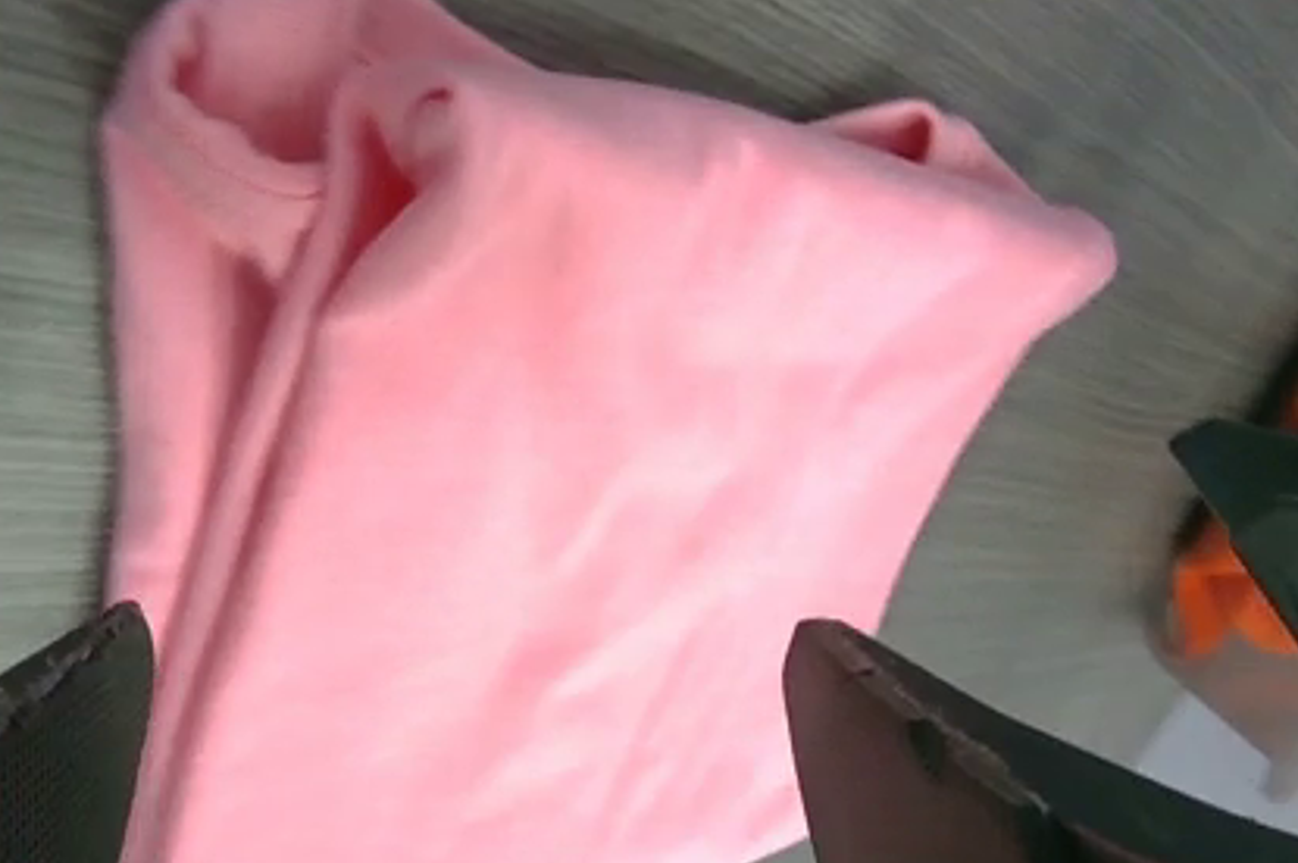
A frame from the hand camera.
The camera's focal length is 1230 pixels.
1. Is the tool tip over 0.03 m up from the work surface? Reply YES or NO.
YES
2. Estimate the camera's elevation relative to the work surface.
The camera is at 0.158 m.
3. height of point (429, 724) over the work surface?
It's 0.025 m up.
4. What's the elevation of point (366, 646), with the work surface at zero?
It's 0.024 m up.
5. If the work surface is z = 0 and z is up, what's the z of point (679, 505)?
It's 0.027 m up.
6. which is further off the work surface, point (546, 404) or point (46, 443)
Point (546, 404) is higher.
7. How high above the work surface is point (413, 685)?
Its height is 0.024 m.
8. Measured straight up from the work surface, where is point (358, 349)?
It's 0.026 m up.
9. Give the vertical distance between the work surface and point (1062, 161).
Its height is 0.000 m.
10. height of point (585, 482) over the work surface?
It's 0.027 m up.
